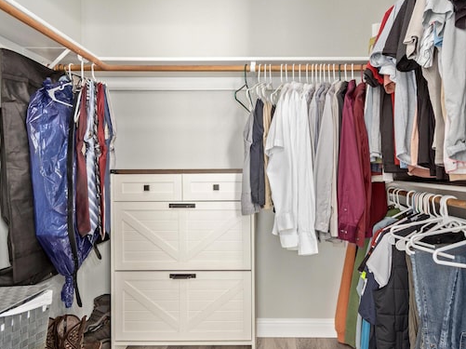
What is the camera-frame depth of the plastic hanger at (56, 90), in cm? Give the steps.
Edge pixels: (46, 90), (72, 106)
True size across the view ≈ 15.4 cm
Size in the image = √((72 − 46)² + (106 − 90)²) = 31 px
Focal length ≈ 370 px
Distance = focal length × true size / size in the image = 370 × 15.4 / 31 = 183.8 cm
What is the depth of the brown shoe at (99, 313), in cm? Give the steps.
Edge pixels: (106, 293), (94, 331)
True size across the view ≈ 26.4 cm
Size in the image = √((106 − 94)² + (331 − 293)²) = 40 px
Distance = focal length × true size / size in the image = 370 × 26.4 / 40 = 244.2 cm
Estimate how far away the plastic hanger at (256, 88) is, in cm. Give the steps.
Edge pixels: (255, 64), (250, 109)
True size across the view ≈ 25.7 cm
Size in the image = √((255 − 250)² + (109 − 64)²) = 45 px
Distance = focal length × true size / size in the image = 370 × 25.7 / 45 = 211.3 cm
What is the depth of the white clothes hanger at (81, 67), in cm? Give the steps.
Edge pixels: (78, 54), (83, 80)
True size across the view ≈ 14.4 cm
Size in the image = √((83 − 78)² + (80 − 54)²) = 26 px
Distance = focal length × true size / size in the image = 370 × 14.4 / 26 = 204.9 cm
